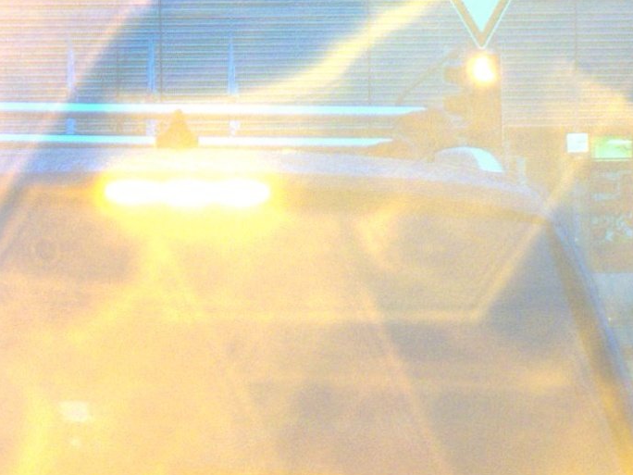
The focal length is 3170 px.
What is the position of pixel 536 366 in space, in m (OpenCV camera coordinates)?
(0.33, 0.19, 4.73)

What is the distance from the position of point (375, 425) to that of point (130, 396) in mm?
371

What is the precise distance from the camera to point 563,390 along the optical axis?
15.5 feet

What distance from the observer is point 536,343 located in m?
4.82

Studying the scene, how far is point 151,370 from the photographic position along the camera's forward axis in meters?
4.70

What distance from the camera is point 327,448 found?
4.73 metres

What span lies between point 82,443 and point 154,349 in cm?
17

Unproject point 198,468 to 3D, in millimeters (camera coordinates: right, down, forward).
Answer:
(-176, 342, 4711)

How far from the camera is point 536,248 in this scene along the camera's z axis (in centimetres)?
483

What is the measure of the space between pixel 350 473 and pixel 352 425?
81 millimetres

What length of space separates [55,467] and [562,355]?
0.79m

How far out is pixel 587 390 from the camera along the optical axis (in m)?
4.72

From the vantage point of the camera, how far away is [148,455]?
471 cm

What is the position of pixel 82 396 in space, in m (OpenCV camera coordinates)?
(-0.35, 0.24, 4.71)

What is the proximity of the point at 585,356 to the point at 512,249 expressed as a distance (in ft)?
0.64

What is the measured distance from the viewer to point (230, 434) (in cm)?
469

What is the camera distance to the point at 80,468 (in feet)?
15.6
